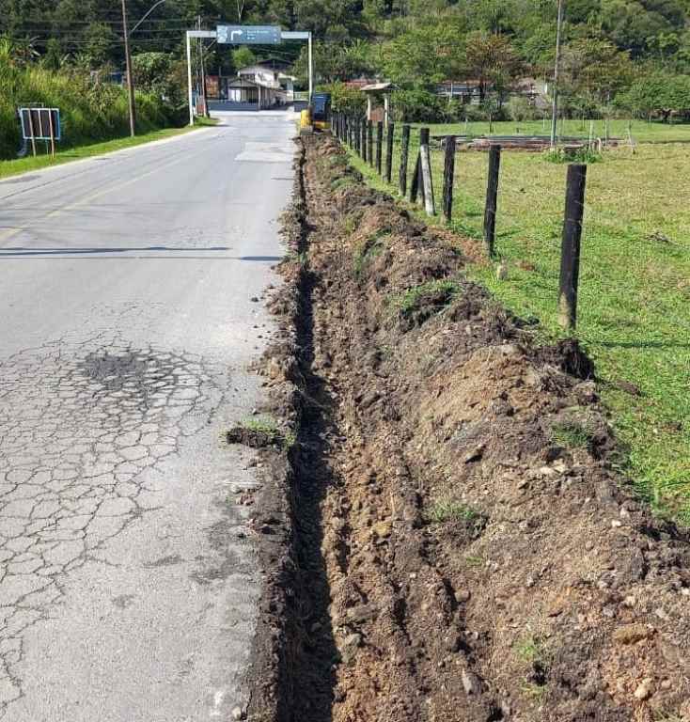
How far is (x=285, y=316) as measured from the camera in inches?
314

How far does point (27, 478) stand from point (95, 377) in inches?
67.8

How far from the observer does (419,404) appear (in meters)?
5.62

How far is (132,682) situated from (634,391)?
12.2 ft

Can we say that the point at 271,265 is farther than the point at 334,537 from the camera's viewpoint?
Yes

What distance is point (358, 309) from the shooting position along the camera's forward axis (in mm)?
8289

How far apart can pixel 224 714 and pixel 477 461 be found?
2.02 m

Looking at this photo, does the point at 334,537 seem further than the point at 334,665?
Yes

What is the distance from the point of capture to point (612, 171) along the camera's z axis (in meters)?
24.2

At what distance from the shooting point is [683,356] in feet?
21.0

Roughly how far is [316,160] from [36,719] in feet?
77.3

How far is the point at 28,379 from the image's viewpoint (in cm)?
621

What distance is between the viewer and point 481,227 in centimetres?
1243

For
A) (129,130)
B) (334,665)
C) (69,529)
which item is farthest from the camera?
(129,130)

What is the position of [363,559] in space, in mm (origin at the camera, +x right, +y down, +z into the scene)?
(86, 935, 4105)

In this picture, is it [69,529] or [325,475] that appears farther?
[325,475]

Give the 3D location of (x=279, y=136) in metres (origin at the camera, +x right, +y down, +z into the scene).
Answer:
(-3.06, -10.49, 40.81)

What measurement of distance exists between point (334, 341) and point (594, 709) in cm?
495

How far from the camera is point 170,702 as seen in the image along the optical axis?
3.03 metres

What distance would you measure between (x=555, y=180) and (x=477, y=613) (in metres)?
18.8

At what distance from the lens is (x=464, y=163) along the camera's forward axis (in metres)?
26.7

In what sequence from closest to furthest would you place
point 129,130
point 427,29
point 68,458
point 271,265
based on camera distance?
point 68,458 < point 271,265 < point 129,130 < point 427,29

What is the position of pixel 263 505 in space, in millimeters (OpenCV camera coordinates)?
(-409, 725, 4387)
